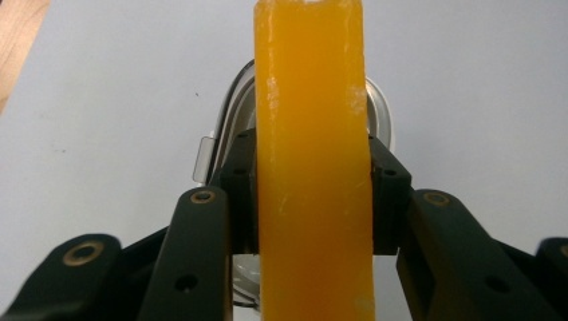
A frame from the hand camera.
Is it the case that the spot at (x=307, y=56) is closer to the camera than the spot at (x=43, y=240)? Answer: yep
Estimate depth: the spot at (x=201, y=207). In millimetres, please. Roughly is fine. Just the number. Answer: 73
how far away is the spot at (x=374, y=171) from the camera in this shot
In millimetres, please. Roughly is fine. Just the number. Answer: 84
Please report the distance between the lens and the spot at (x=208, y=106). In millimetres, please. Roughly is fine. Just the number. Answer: 200
